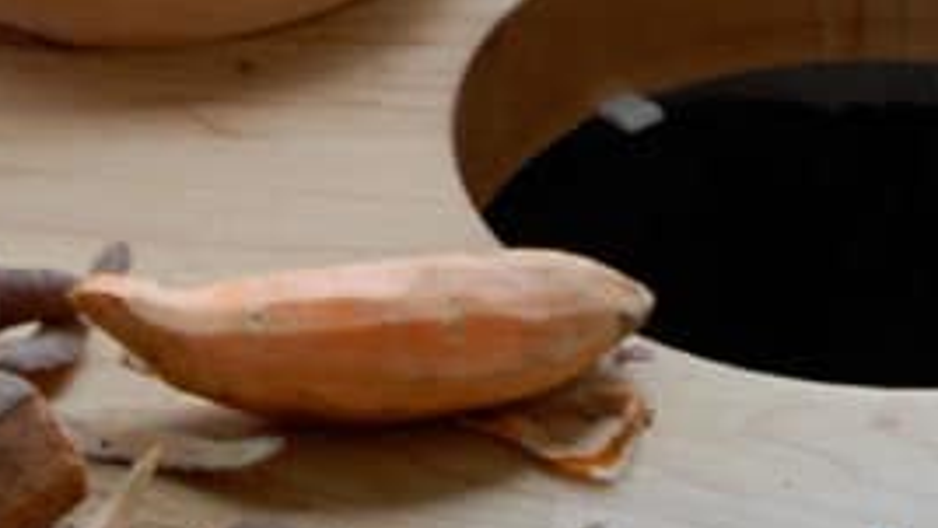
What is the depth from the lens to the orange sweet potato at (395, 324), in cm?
77.4
